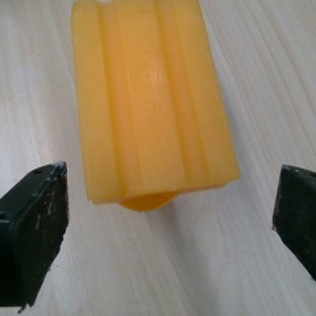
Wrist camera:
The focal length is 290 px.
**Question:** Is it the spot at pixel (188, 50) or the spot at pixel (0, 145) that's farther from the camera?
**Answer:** The spot at pixel (0, 145)

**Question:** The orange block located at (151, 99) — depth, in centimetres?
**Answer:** 13.9 centimeters

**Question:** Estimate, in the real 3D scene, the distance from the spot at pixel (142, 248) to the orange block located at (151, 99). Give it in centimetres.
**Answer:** 11.5 centimeters

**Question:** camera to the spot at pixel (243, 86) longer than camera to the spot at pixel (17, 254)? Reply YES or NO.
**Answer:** YES

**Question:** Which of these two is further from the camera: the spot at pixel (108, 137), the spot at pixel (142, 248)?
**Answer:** The spot at pixel (142, 248)

